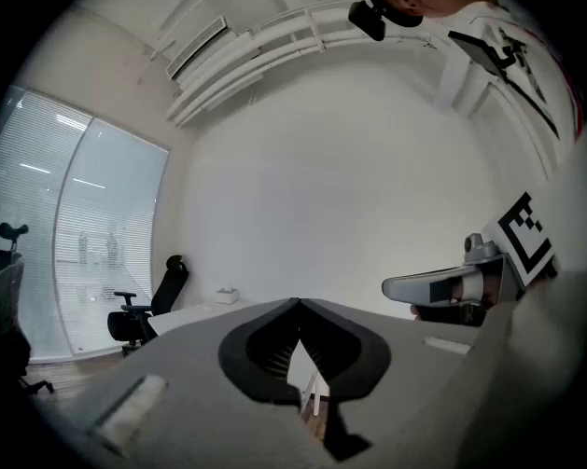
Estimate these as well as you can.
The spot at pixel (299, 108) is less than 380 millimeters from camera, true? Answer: no
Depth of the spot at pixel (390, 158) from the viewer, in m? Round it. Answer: ~0.62 meters
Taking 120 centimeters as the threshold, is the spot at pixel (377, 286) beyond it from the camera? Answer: no
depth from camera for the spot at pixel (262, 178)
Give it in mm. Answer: ~945 millimeters
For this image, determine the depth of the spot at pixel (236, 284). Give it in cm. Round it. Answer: ~95 centimeters
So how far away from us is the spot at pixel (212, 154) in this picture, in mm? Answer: ~1286 millimeters
